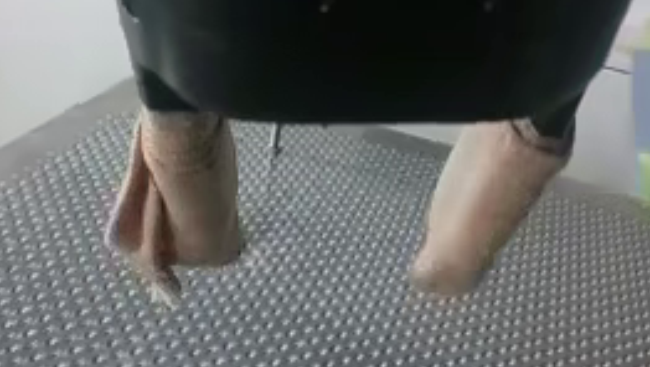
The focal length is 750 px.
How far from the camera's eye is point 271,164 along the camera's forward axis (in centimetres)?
88.1

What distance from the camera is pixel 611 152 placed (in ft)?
4.461

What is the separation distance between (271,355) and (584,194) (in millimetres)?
530

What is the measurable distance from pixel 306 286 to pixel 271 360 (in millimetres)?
107

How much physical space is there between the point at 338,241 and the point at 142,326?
9.28 inches

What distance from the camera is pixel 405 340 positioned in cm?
64.7

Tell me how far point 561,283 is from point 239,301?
335mm

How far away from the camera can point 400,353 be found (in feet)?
2.069

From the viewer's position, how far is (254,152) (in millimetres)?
903

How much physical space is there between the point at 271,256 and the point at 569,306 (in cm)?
29.1

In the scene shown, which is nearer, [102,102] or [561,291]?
[561,291]

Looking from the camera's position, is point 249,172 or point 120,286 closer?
point 120,286

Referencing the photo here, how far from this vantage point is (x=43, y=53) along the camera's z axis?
1.648 m

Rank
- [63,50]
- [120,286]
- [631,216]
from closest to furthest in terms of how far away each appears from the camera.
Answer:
[120,286], [631,216], [63,50]

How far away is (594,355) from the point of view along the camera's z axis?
67.6cm

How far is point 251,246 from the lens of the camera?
727 millimetres

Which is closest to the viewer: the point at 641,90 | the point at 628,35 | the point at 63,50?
the point at 641,90

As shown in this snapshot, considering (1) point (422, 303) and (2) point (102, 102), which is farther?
(2) point (102, 102)

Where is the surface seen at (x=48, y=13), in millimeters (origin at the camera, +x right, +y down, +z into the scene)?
(-592, -364, 1601)

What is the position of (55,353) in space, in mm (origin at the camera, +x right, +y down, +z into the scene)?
(-202, 127, 557)

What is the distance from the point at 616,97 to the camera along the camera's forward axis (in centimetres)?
132.5

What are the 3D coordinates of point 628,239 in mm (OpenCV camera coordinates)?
(347, 64, 877)

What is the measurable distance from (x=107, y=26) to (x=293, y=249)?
1.007 meters
